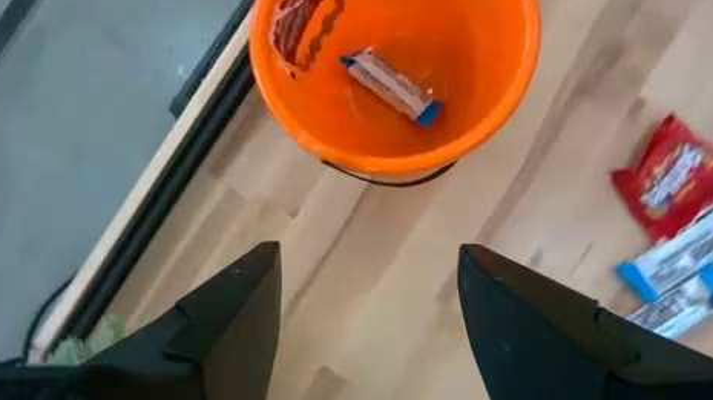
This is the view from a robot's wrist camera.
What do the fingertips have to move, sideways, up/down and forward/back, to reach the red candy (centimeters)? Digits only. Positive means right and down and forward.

[-2.9, -4.7, 26.1]

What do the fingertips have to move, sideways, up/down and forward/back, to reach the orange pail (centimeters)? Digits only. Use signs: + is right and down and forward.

[4.6, -2.5, 32.1]

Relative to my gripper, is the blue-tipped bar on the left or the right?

right

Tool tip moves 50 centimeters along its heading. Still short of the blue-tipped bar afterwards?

No.

